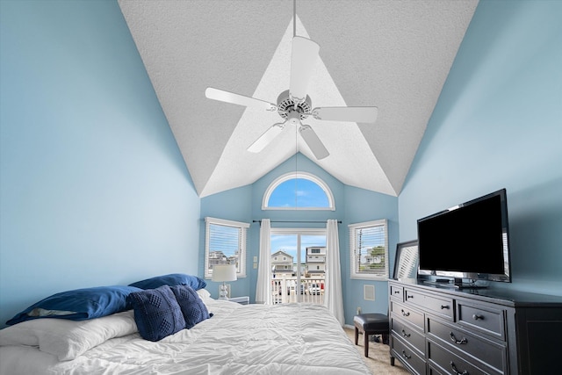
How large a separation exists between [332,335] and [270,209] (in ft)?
14.6

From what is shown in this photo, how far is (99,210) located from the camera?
274 centimetres

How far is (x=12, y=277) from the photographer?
1.94 meters

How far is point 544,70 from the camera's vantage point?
2.07m

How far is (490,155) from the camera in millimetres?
2650

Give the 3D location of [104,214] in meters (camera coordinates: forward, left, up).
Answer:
(2.80, 1.47, -0.23)

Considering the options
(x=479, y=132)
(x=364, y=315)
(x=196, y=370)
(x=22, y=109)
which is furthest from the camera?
(x=364, y=315)

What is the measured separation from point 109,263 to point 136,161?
1052mm

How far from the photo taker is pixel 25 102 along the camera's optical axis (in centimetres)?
204

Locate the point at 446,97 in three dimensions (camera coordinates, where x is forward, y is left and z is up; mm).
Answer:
(3420, -1671, 913)

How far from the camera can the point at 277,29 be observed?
3.31 metres

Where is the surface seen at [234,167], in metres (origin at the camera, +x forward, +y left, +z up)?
(5.29, 0.72, 0.32)

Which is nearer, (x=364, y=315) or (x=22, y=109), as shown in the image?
(x=22, y=109)

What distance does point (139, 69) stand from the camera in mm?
3525

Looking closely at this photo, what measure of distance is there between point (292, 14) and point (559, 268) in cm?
284

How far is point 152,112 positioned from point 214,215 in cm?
249

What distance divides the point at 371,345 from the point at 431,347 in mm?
2239

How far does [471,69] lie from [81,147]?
3.27 metres

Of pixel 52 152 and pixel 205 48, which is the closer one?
pixel 52 152

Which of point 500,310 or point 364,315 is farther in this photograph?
point 364,315

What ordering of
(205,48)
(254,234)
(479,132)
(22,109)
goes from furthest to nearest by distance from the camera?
(254,234) > (205,48) > (479,132) > (22,109)

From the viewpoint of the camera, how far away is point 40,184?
7.04ft

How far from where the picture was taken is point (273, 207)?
262 inches
